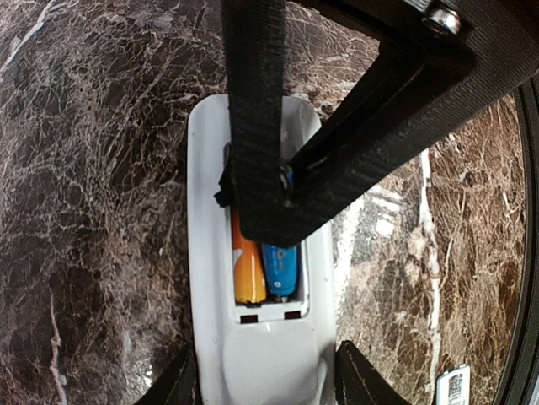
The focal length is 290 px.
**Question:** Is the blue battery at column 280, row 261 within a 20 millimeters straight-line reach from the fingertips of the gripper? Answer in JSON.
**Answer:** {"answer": false}

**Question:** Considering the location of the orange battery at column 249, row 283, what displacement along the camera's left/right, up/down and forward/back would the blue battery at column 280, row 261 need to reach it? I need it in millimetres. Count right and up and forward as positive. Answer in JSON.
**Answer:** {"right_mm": -9, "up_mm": -7, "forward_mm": -1}

